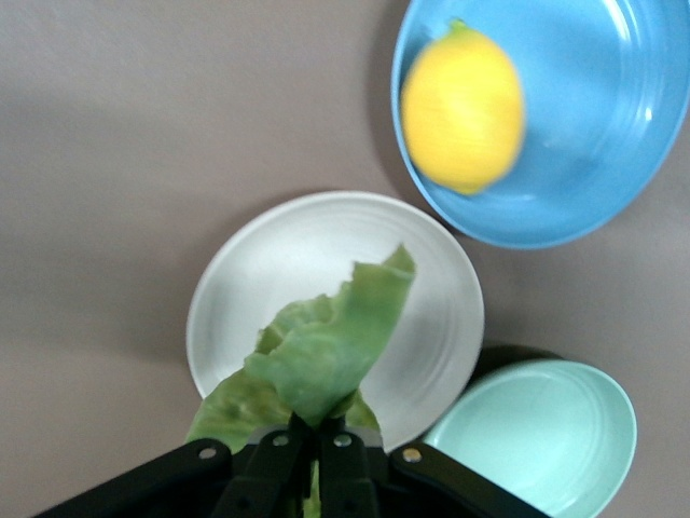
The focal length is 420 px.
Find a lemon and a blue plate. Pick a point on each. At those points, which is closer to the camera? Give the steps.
Lemon: at (460, 96), depth ≈ 20.1 cm
Blue plate: at (602, 65), depth ≈ 26.6 cm
Compare the depths: 20.1 < 26.6
Closer: lemon
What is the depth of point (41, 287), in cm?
25.8
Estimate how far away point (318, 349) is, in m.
0.122
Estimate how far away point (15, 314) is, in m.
0.260
